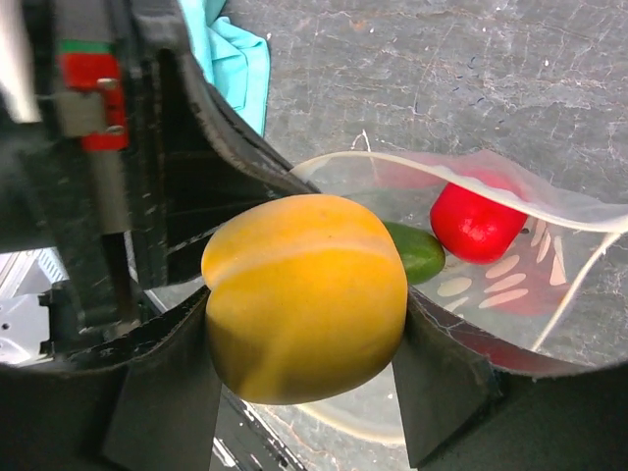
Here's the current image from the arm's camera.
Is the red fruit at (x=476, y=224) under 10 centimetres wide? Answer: yes
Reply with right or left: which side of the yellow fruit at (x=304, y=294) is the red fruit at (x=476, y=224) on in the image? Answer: right
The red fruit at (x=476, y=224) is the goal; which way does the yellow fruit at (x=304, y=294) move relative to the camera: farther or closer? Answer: farther
